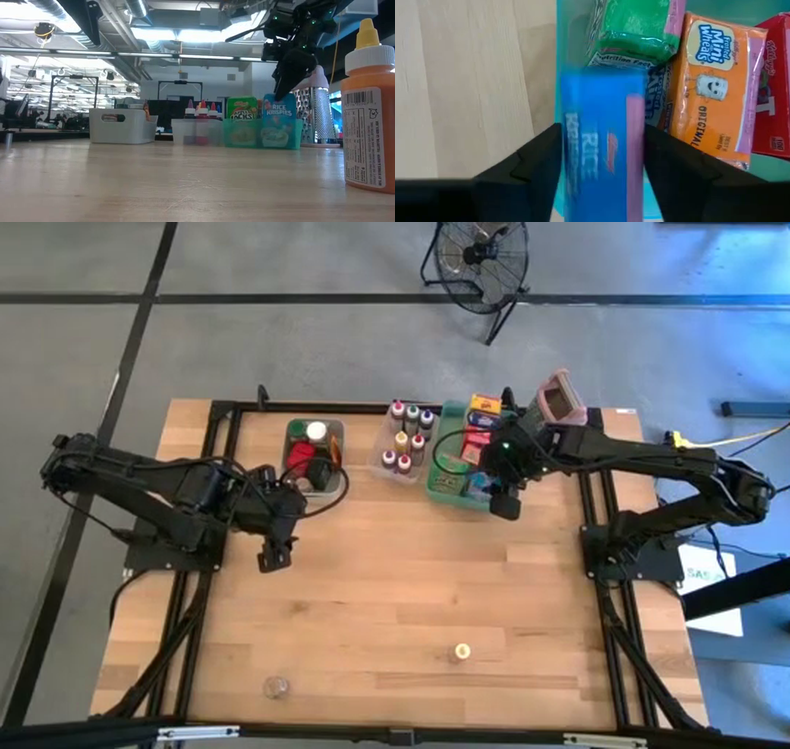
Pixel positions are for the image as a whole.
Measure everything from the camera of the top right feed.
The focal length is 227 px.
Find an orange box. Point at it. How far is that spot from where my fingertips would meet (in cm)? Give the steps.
Where the fingertips would meet: at (604, 133), depth ≈ 10.9 cm
Orange box: at (716, 85), depth ≈ 10.0 cm
Forward = object depth - fingertip depth = 10.0 - 10.9 = -0.9 cm
Right of the fingertips ≈ 4.9 cm
Down from the fingertips ≈ -2.3 cm
Straight-line distance = √(forward² + right² + down²) = √((-0.9)² + 4.9² + (-2.3)²) = 5.5 cm
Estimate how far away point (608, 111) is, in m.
0.09
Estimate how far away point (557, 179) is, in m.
0.09
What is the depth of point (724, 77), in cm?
10.1
